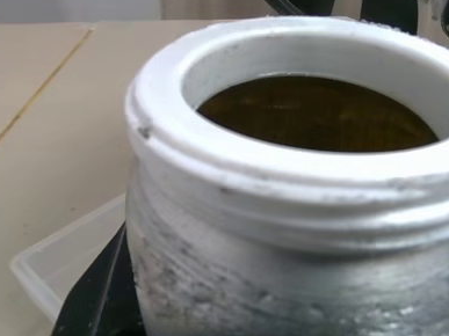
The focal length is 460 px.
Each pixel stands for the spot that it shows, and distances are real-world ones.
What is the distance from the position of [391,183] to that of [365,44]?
21 mm

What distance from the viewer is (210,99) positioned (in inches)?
2.55

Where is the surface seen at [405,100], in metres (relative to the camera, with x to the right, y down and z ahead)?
(0.025, -0.010, 0.064)

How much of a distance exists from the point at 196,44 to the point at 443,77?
0.107 feet

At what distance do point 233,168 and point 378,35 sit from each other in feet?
0.09

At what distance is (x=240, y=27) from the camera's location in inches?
2.49

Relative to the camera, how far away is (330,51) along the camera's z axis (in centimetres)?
6.4

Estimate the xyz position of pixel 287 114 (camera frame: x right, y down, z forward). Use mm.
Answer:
(10, -8, 71)

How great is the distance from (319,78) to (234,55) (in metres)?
0.01

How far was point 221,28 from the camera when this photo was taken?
6.3cm

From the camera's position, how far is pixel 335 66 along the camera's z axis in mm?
66

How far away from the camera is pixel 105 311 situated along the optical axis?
6.2 cm

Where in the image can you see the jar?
(319, 274)

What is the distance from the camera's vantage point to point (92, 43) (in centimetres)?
62.9

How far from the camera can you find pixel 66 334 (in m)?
0.06
